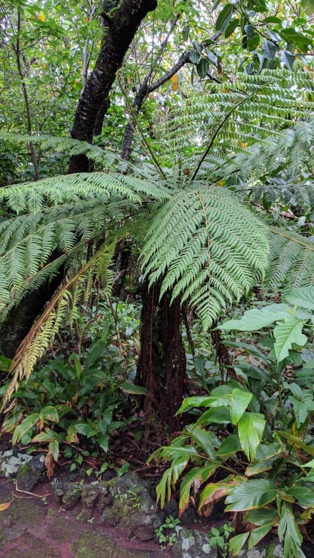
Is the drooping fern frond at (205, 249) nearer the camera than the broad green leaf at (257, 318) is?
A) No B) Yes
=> A)
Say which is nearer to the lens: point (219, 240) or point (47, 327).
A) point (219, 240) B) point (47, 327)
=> A)
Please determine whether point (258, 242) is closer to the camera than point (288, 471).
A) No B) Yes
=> B)
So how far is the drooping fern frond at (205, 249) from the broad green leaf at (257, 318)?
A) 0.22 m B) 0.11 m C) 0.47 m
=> C)
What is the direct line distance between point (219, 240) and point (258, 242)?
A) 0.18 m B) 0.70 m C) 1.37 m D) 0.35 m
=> A)
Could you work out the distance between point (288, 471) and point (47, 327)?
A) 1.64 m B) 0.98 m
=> A)
